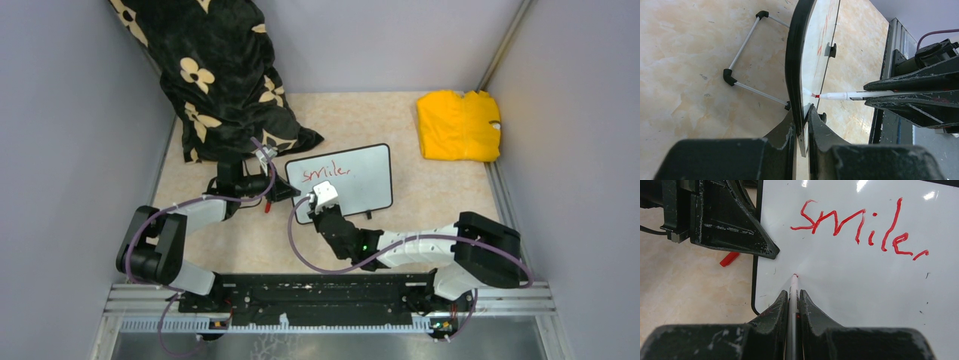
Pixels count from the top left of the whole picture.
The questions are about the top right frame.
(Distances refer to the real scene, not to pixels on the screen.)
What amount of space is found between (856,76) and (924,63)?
203mm

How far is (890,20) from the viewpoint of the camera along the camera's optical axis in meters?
0.682

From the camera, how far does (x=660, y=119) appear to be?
0.176 meters

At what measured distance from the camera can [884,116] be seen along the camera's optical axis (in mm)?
393

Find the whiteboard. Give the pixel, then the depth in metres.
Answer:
[792,56], 0.078 metres

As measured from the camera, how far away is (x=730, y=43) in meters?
0.250

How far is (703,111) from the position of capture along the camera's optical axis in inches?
7.88

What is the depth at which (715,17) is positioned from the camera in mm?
250

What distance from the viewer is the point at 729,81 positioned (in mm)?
225

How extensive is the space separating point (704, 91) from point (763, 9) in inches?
7.52

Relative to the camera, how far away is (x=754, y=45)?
270mm

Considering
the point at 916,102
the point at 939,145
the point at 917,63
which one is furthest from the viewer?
the point at 939,145

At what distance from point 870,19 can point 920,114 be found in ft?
1.557

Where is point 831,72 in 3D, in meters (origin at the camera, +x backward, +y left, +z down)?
(-0.351, -0.064, -0.038)

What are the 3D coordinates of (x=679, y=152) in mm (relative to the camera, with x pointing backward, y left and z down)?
(-33, 25, 13)

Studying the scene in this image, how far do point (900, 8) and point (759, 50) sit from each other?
0.644 metres

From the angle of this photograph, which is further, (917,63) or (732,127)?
(917,63)
